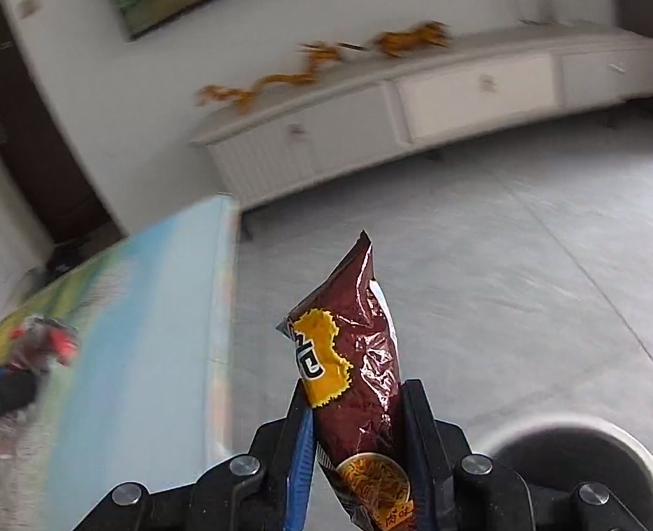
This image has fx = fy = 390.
From the viewpoint of this photo, the spot at pixel column 175, row 355 is 12.0 inches away.
distance from the brown snack bag at column 359, row 384 to the spot at pixel column 54, row 243 is roughly 112.0 inches
How much farther the spot at pixel column 458, row 344 is than the brown snack bag at column 359, row 384 from the camera: 25.5 inches.
Between the spot at pixel column 175, row 355 and the spot at pixel column 590, row 189, the distance is 46.5 inches.
The camera sees the spot at pixel column 54, row 243 at a depth of 87.7 inches.
Given the spot at pixel column 145, row 496 and the spot at pixel column 532, row 103, the farther one from the lens is the spot at pixel column 532, row 103.
The spot at pixel column 567, row 185 appears at a camera distance of 40.3 inches.
